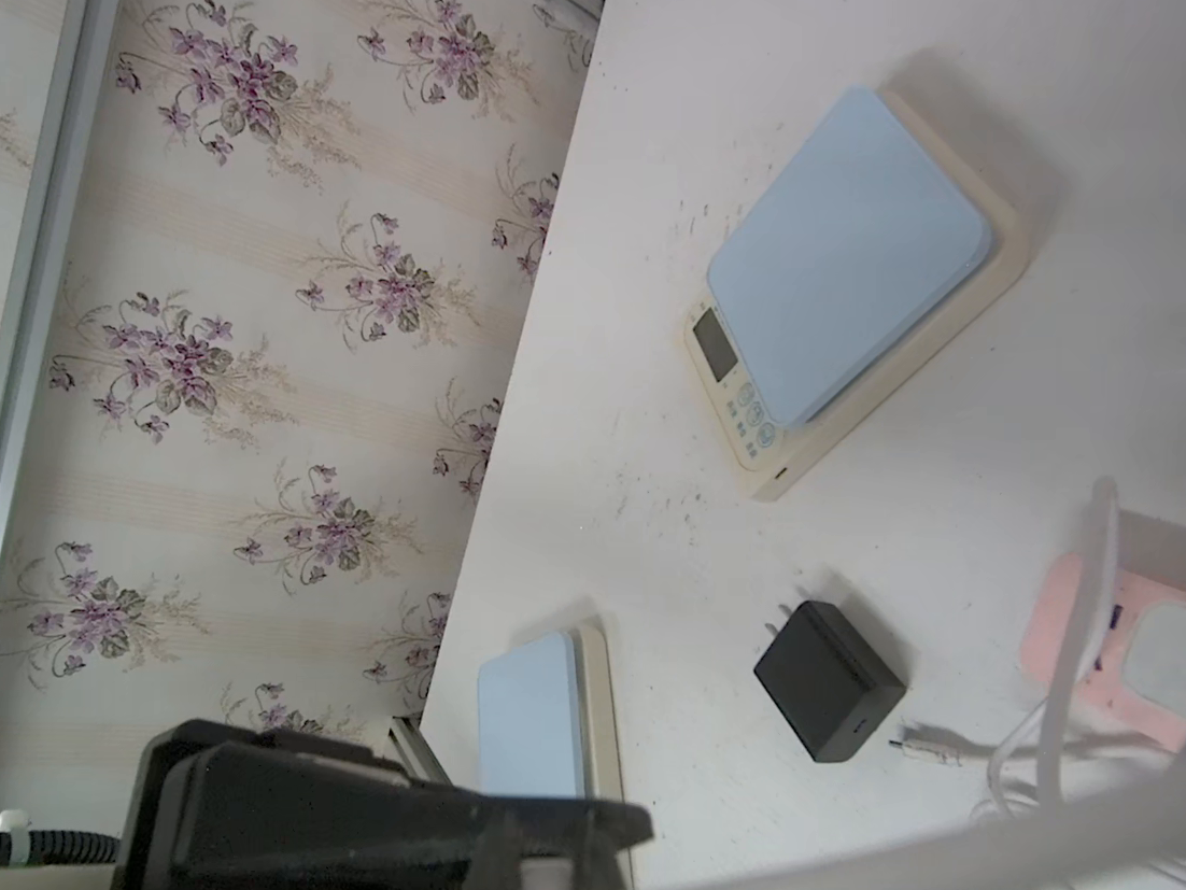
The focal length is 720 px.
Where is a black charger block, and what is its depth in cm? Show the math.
Position in the image: (822, 674)
Endpoints: (783, 717), (868, 643)
Size in pixels = √((868 − 783)² + (717 − 643)²) = 113 px
True size ≈ 5.0 cm
Depth = focal length × true size ÷ size in pixels = 720 × 5.0 ÷ 113 = 31.9 cm
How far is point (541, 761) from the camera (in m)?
0.484
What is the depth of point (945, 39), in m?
0.368
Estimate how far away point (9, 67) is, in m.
0.527
